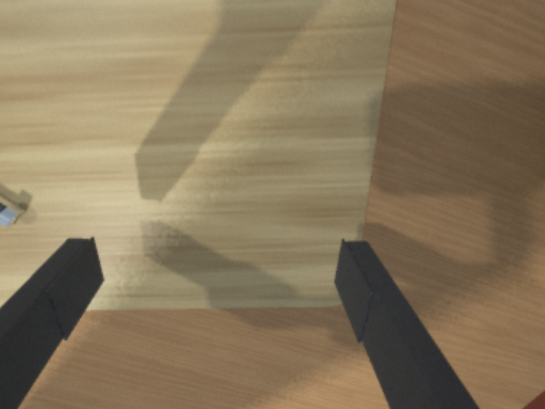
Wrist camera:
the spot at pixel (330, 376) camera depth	8 inches
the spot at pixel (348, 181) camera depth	6 inches
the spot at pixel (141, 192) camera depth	5 inches
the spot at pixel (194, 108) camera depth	5 inches
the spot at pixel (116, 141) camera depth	5 inches
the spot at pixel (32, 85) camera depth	4 inches
